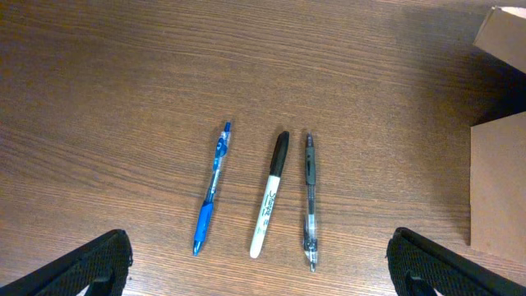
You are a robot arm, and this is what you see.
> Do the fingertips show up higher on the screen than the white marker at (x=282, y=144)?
no
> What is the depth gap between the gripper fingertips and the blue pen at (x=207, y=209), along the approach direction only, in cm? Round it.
roughly 15 centimeters
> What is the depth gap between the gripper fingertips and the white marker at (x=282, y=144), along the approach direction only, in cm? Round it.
roughly 19 centimeters
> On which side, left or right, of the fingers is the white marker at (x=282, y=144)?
right
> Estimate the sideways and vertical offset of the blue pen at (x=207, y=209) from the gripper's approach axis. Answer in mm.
left: 58 millimeters, then down: 106 millimeters
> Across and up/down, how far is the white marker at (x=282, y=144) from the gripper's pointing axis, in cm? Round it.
right: 2 centimeters, then down: 5 centimeters
